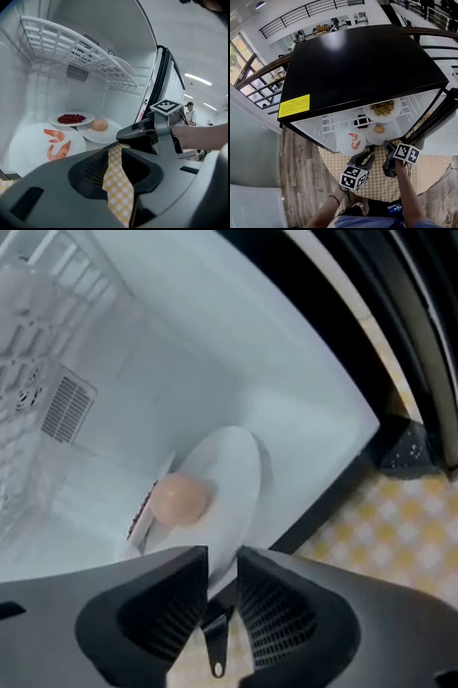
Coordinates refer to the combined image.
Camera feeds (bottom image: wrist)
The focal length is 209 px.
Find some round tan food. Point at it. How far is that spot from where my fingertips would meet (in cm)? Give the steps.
Where the fingertips would meet: pixel (209, 543), depth ≈ 10.7 cm
Round tan food: pixel (186, 498), depth ≈ 15.0 cm
Ahead = object depth - fingertip depth = 15.0 - 10.7 = 4.3 cm
Right of the fingertips ≈ -2.0 cm
Down from the fingertips ≈ -1.4 cm
Distance = √(ahead² + right² + down²) = √(4.3² + (-2.0)² + (-1.4)²) = 4.9 cm
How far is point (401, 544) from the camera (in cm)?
9.8
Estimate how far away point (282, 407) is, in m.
0.172
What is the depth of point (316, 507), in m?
0.115
